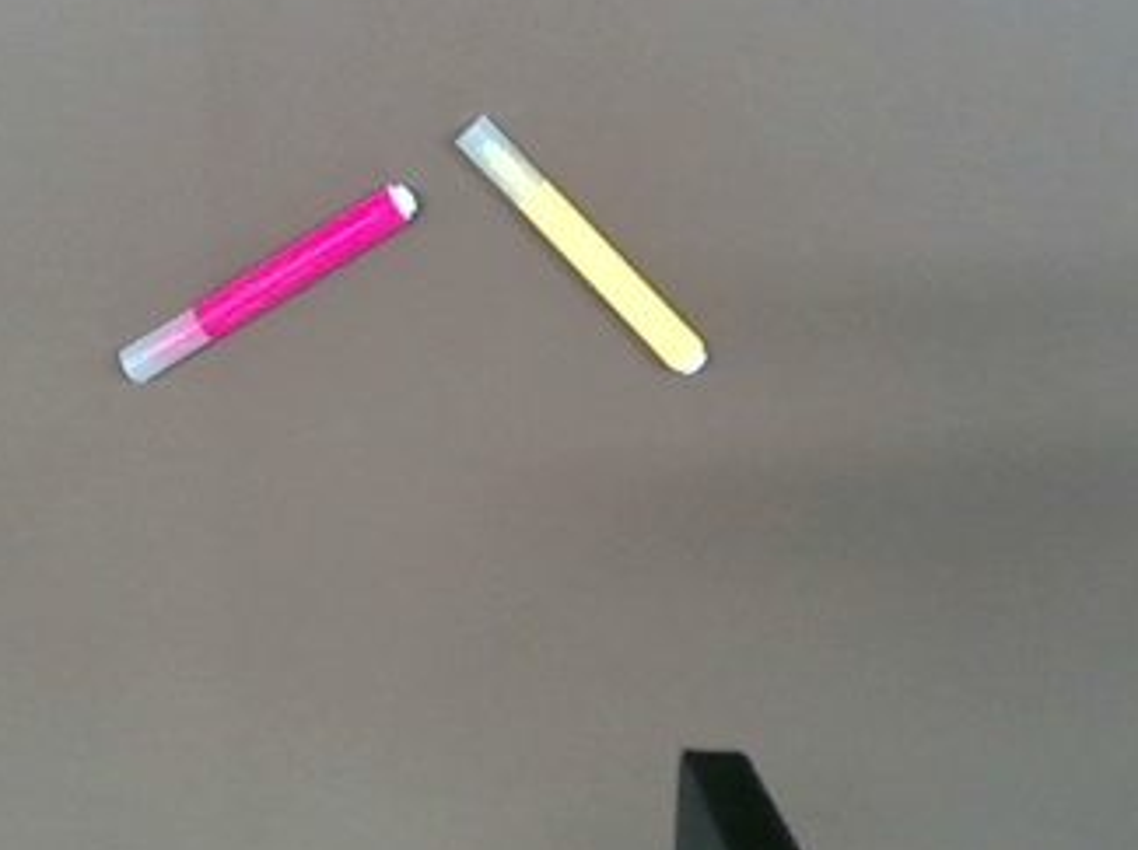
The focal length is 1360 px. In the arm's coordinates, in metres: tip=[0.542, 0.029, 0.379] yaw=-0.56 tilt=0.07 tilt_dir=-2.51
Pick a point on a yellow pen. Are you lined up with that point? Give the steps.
Yellow pen: at (484, 141)
Spot straight below the gripper: (369, 257)
Error right in the image ≈ 0.045 m
Error up in the image ≈ 0.046 m
Image right, in the arm's axes = (cos(yaw), sin(yaw)) = (cos(-0.56), sin(-0.56)) = (0.847, -0.531)
Image up, in the arm's axes = (-sin(yaw), cos(yaw)) = (0.531, 0.847)
Move = error right × image right + error up × image up = 0.045 × (0.847, -0.531) + 0.046 × (0.531, 0.847) = (0.063, 0.015) m
Goal = tip + move = (0.542, 0.029) + (0.063, 0.015) = (0.605, 0.044) m
Distance to move = √(0.063² + 0.015²) = 0.065 m
Lined up (within 0.02 m)? 0.065 ≥ 0.02, so no
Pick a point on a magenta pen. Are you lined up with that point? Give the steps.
Magenta pen: at (376, 218)
Spot straight below the gripper: (369, 257)
Error right in the image ≈ 0.004 m
Error up in the image ≈ 0.017 m
Image right, in the arm's axes = (cos(yaw), sin(yaw)) = (cos(-0.56), sin(-0.56)) = (0.847, -0.531)
Image up, in the arm's axes = (-sin(yaw), cos(yaw)) = (0.531, 0.847)
Move = error right × image right + error up × image up = 0.004 × (0.847, -0.531) + 0.017 × (0.531, 0.847) = (0.012, 0.012) m
Goal = tip + move = (0.542, 0.029) + (0.012, 0.012) = (0.554, 0.041) m
Distance to move = √(0.012² + 0.012²) = 0.017 m
Lined up (within 0.02 m)? 0.017 < 0.02, so yes
